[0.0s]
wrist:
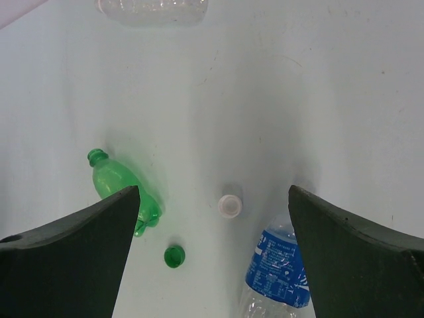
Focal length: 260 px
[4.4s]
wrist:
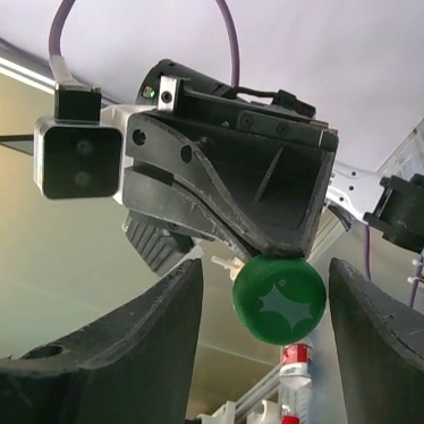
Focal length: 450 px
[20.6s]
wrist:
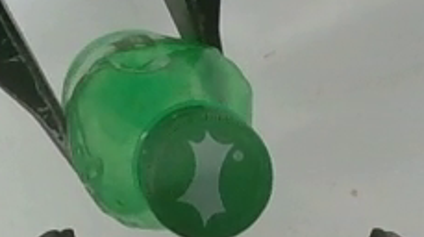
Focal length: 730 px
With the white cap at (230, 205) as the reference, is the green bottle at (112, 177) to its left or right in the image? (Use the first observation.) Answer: Left.
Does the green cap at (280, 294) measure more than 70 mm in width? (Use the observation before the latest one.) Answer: No.
